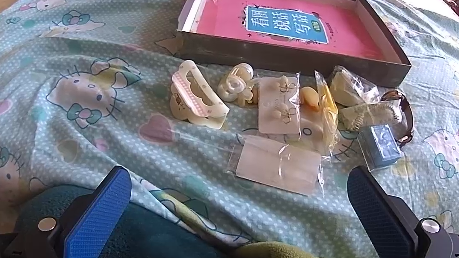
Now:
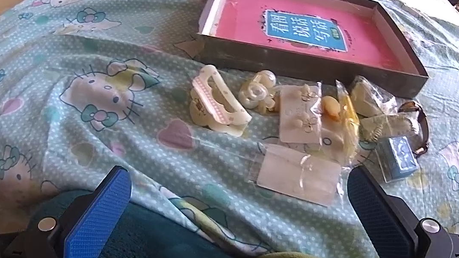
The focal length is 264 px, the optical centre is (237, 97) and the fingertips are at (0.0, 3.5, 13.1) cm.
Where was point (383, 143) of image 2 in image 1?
[365, 131]
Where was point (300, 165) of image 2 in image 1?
[279, 154]
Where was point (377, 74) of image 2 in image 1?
[358, 64]
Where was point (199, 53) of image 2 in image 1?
[179, 50]
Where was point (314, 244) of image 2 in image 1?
[296, 234]
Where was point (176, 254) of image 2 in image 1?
[158, 245]
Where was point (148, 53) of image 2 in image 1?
[130, 52]
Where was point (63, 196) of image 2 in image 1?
[49, 192]
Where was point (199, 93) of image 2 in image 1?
[179, 88]
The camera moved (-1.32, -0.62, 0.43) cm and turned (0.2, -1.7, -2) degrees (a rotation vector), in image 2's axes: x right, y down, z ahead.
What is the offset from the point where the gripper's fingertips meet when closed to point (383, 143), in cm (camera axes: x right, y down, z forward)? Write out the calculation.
Same point in image 1: (365, 131)
Lens distortion: too large to triangulate
Estimated depth ≈ 24.1 cm
Right of the camera ≈ 15.1 cm
Down from the camera ≈ 4.7 cm
Offset = (right, down, depth) − fingertips = (15.1, 4.7, 24.1) − (0.0, 3.5, 13.1) = (15.1, 1.2, 11.0) cm
Between the fingers? no
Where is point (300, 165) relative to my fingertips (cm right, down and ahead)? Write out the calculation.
Same point in image 1: (279, 154)
Lens distortion: too large to triangulate
Estimated depth ≈ 21.7 cm
Right of the camera ≈ 5.4 cm
Down from the camera ≈ 5.8 cm
Offset = (right, down, depth) − fingertips = (5.4, 5.8, 21.7) − (0.0, 3.5, 13.1) = (5.4, 2.3, 8.6) cm
Between the fingers? no
